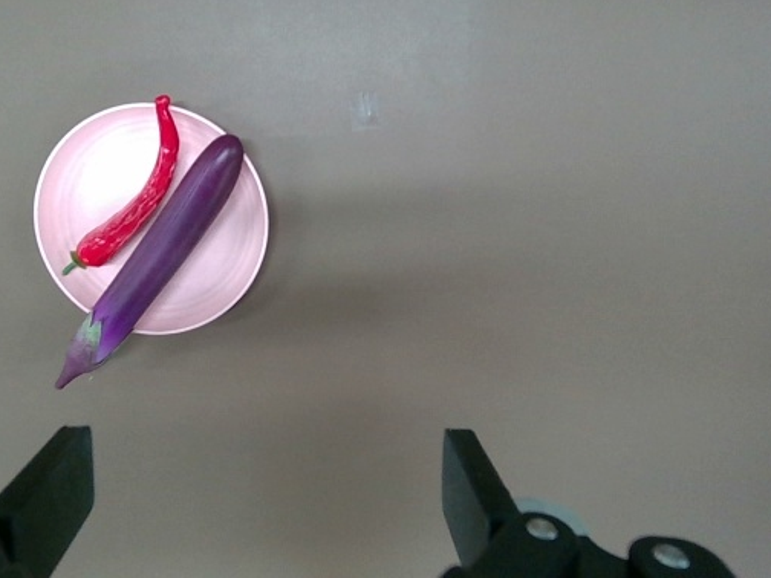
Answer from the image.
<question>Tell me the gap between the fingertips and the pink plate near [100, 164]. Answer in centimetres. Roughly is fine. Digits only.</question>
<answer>40</answer>
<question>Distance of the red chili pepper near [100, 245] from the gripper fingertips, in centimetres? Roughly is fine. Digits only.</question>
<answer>38</answer>
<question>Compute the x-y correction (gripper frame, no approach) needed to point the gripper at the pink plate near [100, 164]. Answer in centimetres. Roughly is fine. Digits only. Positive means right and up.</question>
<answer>[-17, 8]</answer>
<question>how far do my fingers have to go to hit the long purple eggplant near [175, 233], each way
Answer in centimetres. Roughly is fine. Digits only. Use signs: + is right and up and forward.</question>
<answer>[-10, 2, 32]</answer>
